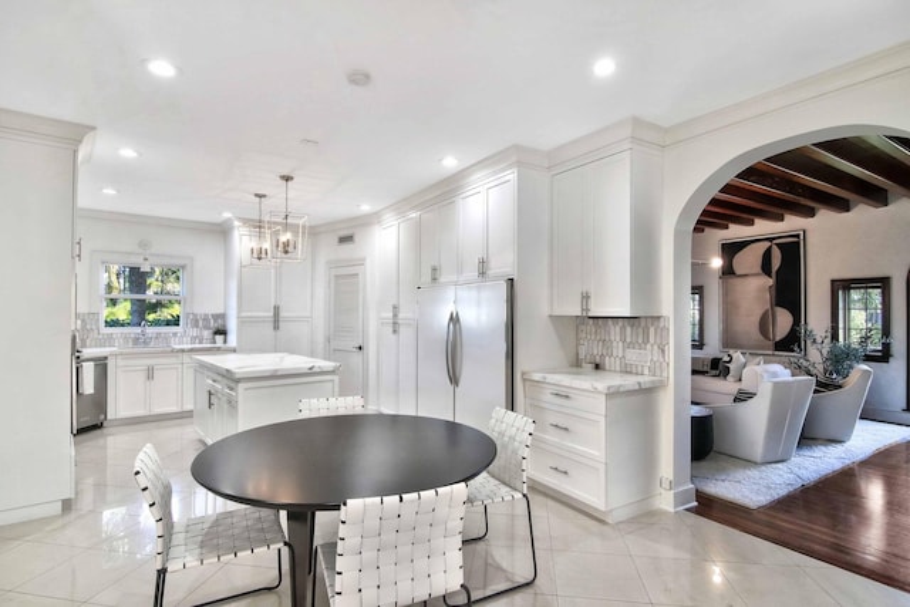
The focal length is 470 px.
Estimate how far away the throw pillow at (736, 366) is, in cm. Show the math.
Edges: (737, 350), (734, 381)
Real span ≈ 38.1 cm
Apparent span = √((737 − 734)² + (381 − 350)²) = 31 px
Depth = focal length × real span / apparent span = 470 × 38.1 / 31 = 577.6 cm
